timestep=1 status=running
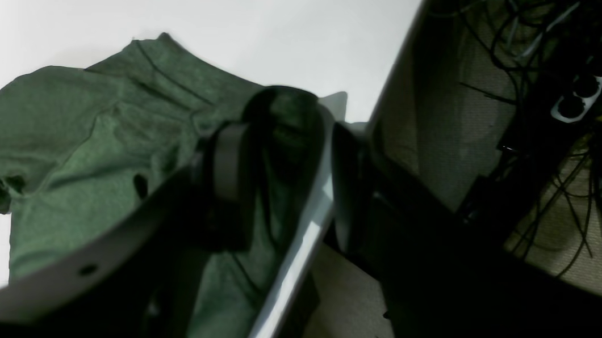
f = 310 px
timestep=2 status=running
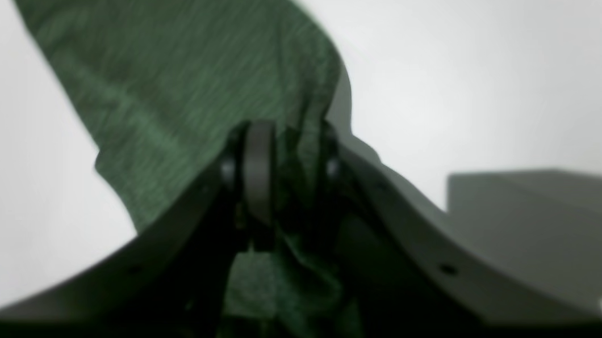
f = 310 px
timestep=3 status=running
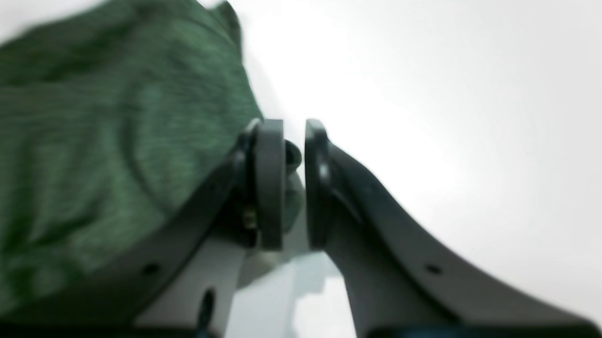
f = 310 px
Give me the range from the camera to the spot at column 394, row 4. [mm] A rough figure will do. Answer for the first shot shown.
136 mm
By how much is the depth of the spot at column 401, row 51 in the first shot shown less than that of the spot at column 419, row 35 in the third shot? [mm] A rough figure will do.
65 mm
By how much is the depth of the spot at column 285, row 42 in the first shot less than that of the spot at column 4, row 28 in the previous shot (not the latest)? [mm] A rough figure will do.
81 mm
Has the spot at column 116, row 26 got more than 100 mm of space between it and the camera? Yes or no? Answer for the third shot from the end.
yes
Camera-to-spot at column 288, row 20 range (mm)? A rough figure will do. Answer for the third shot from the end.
165 mm
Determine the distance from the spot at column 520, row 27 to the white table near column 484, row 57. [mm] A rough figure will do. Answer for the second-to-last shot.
14 mm
